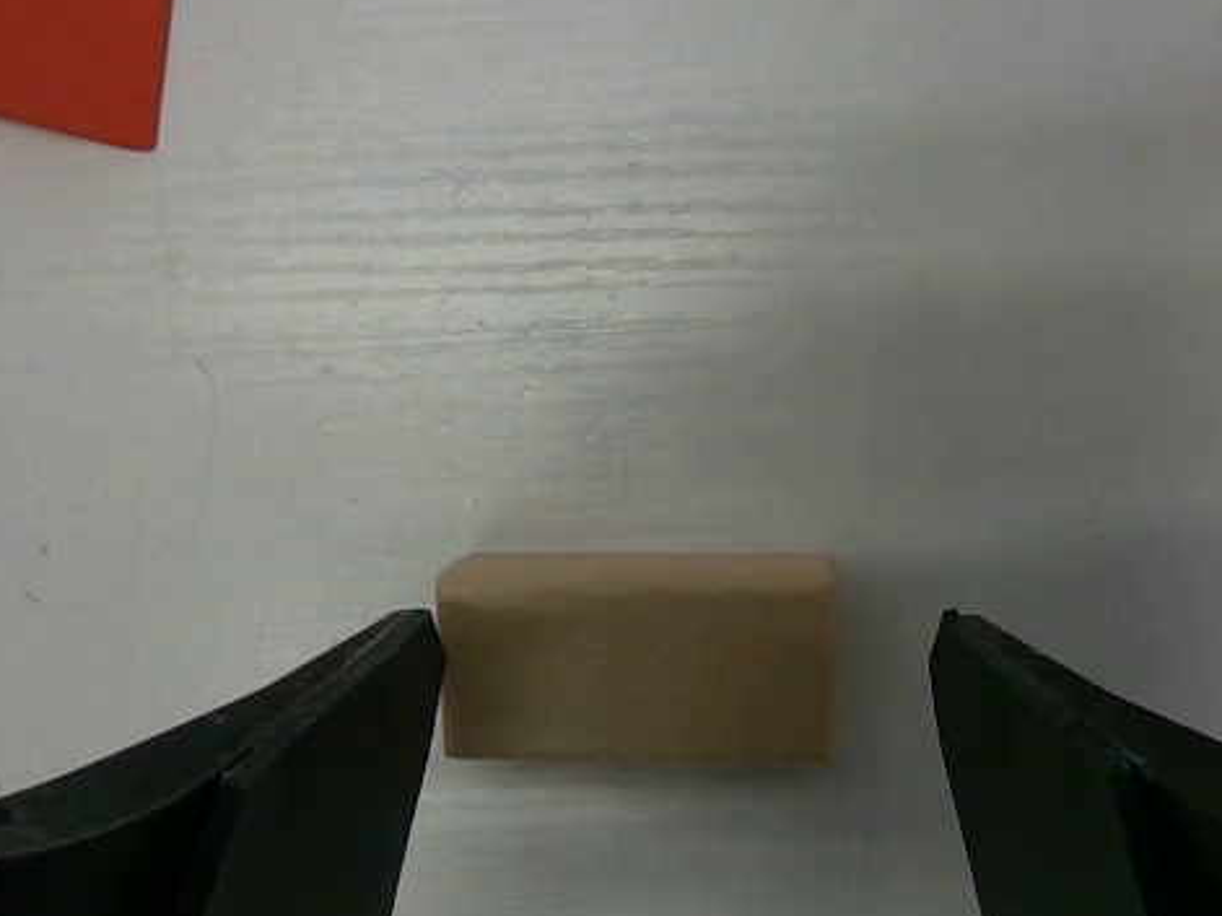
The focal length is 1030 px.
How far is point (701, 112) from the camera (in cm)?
15.1
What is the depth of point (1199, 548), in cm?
15.5
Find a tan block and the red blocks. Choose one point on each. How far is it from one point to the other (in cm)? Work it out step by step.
Tan block: pixel (636, 655), depth ≈ 14.6 cm
Red blocks: pixel (47, 11), depth ≈ 14.5 cm
Difference across the image ≈ 12.5 cm
Depth difference = 14.6 - 14.5 = 0.1 cm
Total distance = √(difference across the image² + depth difference²) = √(12.5² + 0.1²) = 12.5 cm
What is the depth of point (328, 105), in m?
0.15
